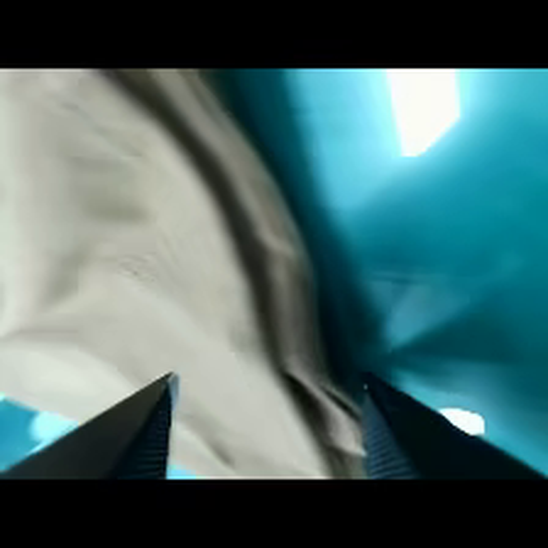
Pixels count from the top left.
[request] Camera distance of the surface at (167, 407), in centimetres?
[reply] 15.0 cm.
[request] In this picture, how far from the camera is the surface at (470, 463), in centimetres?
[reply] It's about 11.2 cm away.
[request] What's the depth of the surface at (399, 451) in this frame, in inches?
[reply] It's roughly 5.5 in from the lens.
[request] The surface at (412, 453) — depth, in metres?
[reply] Maybe 0.127 m.
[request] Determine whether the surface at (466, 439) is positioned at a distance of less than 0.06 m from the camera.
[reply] no
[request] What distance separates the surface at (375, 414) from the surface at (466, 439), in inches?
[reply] roughly 1.4 in
